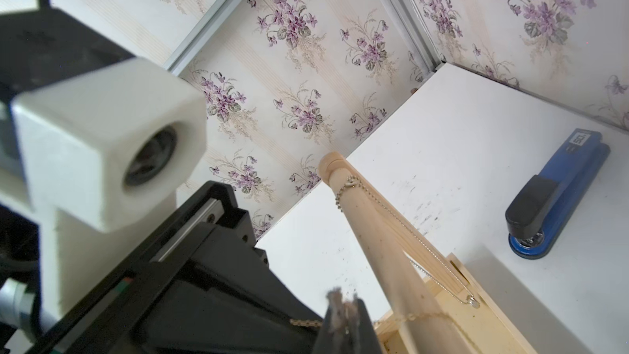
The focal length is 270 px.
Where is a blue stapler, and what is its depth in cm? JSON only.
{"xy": [539, 212], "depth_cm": 27.2}
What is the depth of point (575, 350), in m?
0.240
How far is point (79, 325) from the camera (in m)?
0.089
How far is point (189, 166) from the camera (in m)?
0.084
